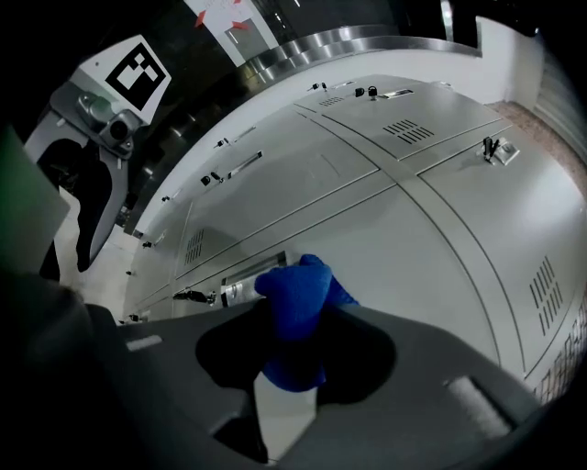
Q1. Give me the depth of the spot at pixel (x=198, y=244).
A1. 24.3 centimeters

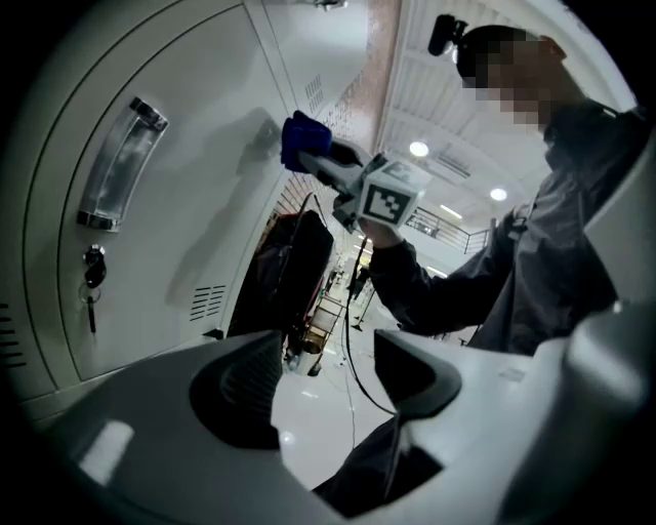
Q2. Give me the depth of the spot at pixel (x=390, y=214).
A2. 19.5 centimeters

